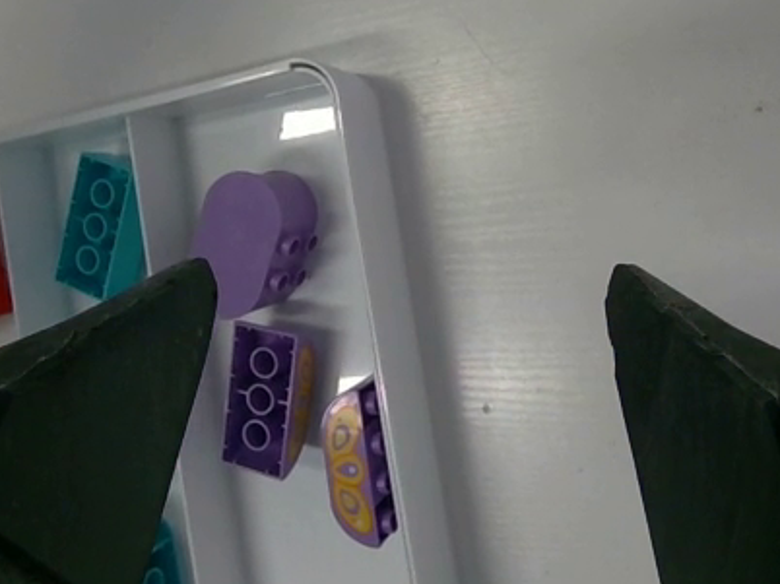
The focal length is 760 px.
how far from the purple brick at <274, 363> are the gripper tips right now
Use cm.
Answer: Around 20.4 cm.
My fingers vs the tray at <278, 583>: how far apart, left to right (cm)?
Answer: 6.7 cm left.
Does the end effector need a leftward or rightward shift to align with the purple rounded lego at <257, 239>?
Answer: Left.
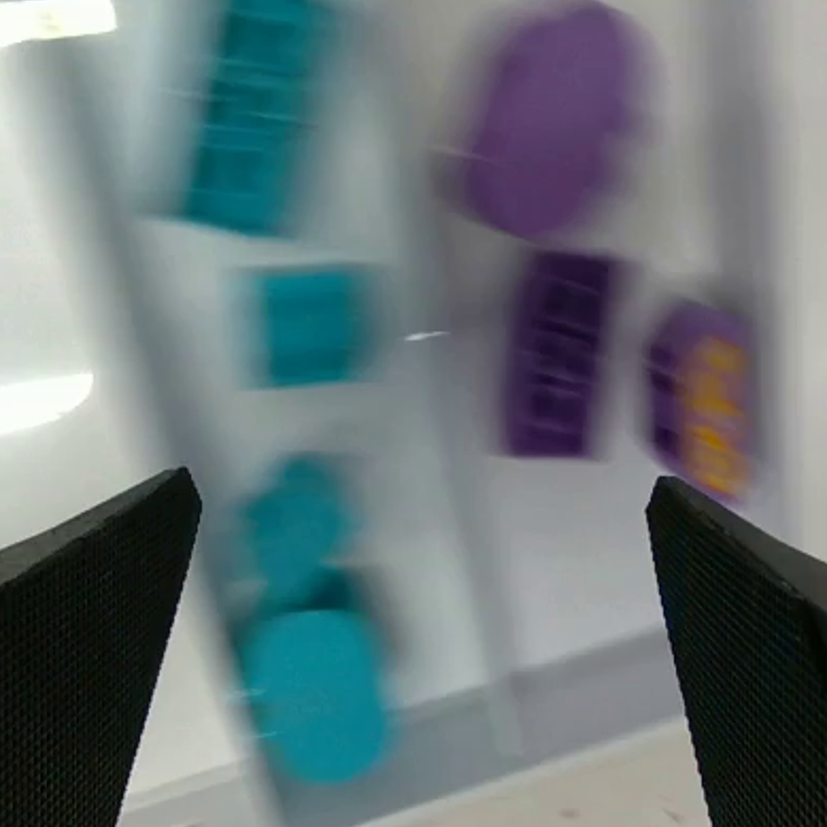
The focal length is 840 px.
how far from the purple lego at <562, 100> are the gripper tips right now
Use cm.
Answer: Around 11.9 cm.
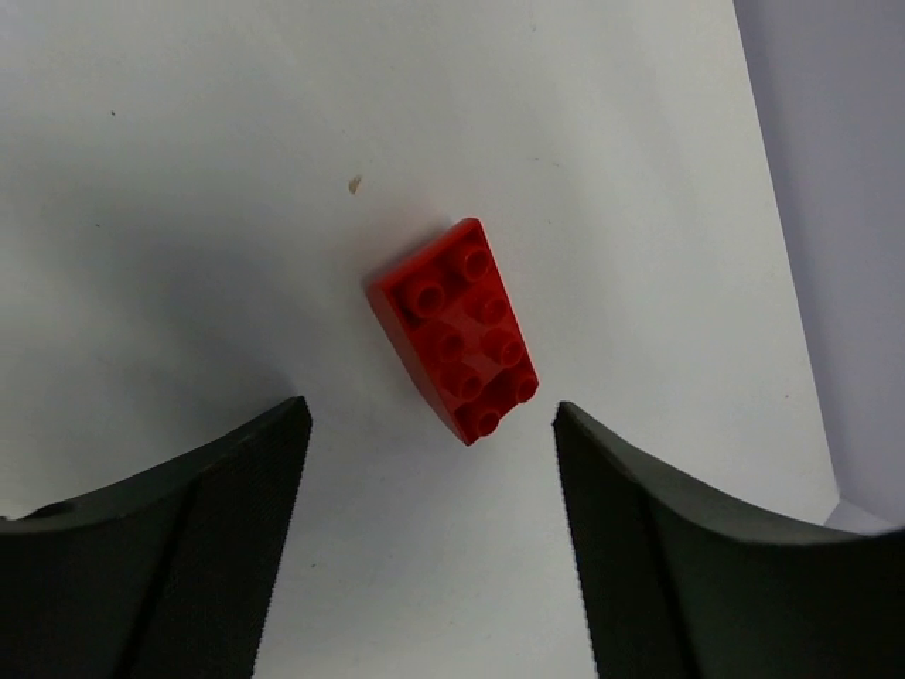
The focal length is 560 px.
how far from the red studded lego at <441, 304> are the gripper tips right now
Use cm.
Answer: Around 3.0 cm.
